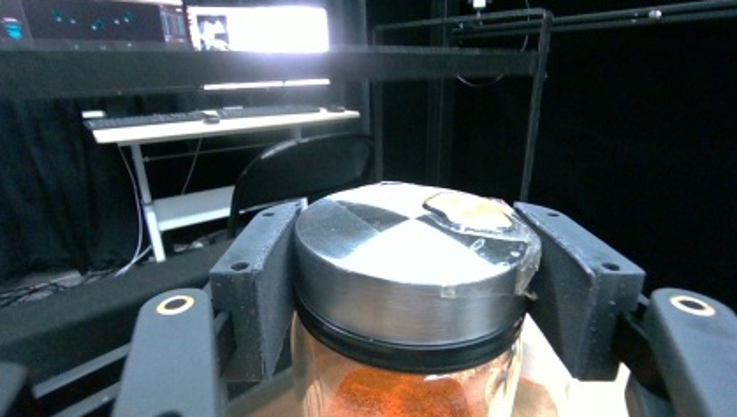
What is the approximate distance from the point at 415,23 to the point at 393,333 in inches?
56.61

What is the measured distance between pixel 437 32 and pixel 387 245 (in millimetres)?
1413

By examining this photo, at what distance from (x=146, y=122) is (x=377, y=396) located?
1.49 meters

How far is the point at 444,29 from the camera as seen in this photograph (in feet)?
4.28

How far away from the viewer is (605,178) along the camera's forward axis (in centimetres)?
106.2

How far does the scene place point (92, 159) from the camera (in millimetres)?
1581

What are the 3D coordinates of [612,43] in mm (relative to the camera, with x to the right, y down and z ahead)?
(632, -427, 981)

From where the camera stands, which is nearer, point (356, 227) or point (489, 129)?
point (356, 227)

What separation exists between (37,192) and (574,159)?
6.462 feet

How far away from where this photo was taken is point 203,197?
147.4cm

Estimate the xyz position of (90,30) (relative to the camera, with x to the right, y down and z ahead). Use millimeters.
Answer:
(-958, -613, 1307)

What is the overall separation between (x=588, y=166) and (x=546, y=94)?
0.822ft

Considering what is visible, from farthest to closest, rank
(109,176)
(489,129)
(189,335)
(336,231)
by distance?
1. (109,176)
2. (489,129)
3. (336,231)
4. (189,335)

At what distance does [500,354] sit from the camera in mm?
80

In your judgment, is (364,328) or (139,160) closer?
(364,328)

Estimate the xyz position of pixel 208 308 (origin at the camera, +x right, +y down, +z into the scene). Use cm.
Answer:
(-2.8, 1.8, 6.8)

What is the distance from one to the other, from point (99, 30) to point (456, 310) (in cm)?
169.8

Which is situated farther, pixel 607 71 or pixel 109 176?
pixel 109 176

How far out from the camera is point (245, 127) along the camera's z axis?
1381 millimetres

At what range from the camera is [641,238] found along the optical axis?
1015 mm

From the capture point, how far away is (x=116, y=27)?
1352mm

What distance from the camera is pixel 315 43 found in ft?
5.70

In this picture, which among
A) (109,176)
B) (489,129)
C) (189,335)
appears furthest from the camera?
(109,176)
